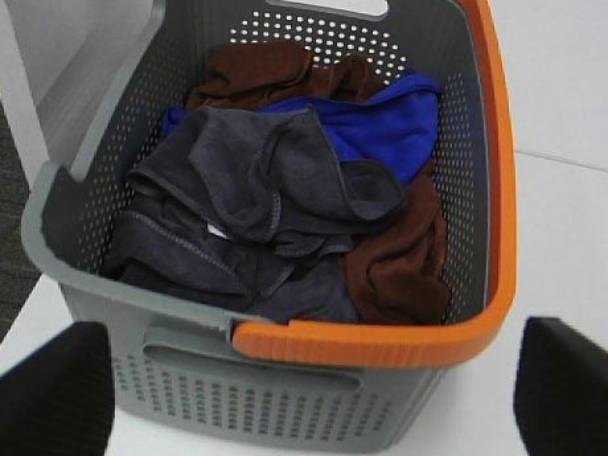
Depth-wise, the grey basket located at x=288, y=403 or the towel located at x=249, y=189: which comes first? The grey basket
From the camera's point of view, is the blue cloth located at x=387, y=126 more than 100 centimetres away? Nope
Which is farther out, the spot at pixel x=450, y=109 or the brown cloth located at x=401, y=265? The spot at pixel x=450, y=109
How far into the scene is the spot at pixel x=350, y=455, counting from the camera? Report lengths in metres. 0.479 metres
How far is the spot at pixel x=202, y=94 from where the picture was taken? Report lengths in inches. 24.0 inches
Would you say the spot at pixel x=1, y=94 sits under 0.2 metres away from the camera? Nope
